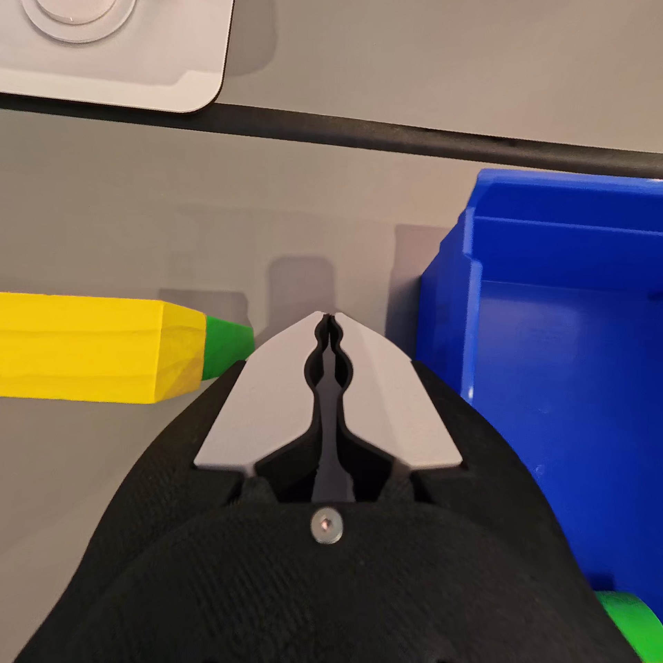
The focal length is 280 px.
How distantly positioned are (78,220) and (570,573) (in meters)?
0.305

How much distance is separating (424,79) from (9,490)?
1.400ft

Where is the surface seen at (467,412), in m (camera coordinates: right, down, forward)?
(0.038, 0.023, 0.078)

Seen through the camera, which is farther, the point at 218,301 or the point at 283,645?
the point at 218,301

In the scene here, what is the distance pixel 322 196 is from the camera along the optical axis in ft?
0.686

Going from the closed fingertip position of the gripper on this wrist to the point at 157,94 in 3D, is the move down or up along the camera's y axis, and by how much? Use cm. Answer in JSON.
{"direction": "up", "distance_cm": 17.1}

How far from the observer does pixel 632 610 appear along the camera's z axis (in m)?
0.168

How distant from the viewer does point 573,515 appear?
19.3 centimetres

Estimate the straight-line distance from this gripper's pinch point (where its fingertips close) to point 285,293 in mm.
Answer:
71

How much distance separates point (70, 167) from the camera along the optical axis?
209 millimetres

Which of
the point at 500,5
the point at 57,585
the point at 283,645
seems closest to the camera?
the point at 283,645

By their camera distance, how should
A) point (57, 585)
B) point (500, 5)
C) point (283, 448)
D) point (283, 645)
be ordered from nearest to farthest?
point (283, 645) → point (283, 448) → point (57, 585) → point (500, 5)

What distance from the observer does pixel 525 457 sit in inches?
7.69

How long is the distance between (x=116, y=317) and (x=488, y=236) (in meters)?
0.164

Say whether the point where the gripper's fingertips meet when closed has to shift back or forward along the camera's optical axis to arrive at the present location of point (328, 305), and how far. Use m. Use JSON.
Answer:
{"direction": "forward", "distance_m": 0.059}

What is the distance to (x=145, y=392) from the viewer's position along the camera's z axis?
0.265 ft

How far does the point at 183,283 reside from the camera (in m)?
0.205

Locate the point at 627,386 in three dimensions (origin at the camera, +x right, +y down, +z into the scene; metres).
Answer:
(0.212, 0.039, 0.199)

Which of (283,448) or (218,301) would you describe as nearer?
(283,448)

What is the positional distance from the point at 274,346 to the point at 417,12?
0.294 metres

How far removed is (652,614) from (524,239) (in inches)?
9.31

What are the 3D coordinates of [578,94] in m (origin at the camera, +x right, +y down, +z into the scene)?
(0.191, -0.183, 0.215)

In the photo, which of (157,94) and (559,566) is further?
(157,94)

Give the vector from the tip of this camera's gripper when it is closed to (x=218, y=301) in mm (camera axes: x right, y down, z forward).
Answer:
(-81, -16, 59)

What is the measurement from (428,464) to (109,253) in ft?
0.819

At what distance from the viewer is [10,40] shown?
21.0 cm

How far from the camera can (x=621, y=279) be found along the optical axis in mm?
182
